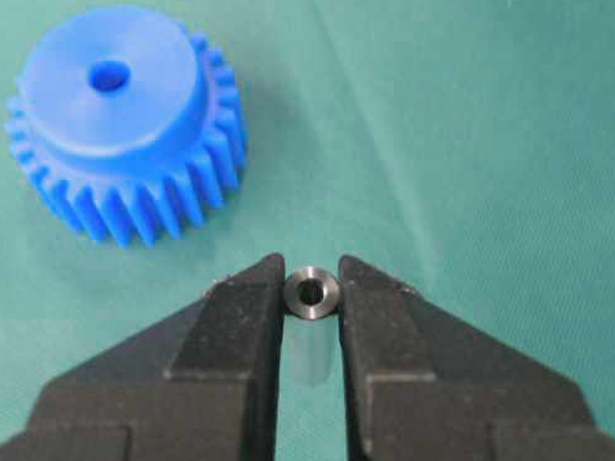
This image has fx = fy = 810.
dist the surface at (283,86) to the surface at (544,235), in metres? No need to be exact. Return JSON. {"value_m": 0.11}
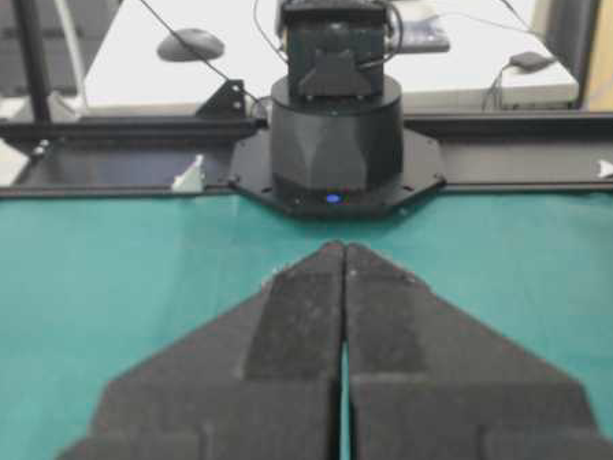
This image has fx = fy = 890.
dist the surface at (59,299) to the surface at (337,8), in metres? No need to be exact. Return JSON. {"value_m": 0.31}
